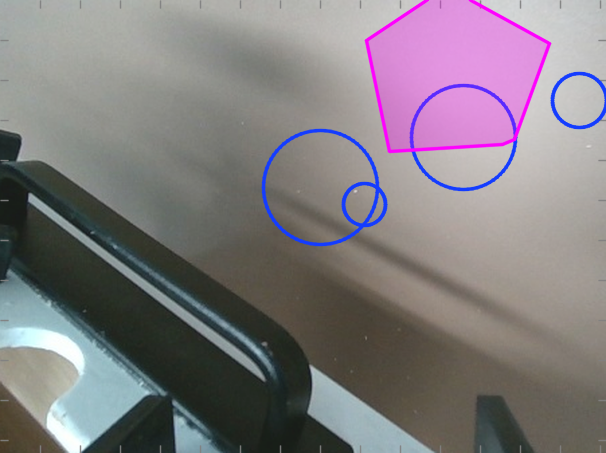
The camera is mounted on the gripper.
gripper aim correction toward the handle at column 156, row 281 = left: 0.05 m, up: 0.04 m
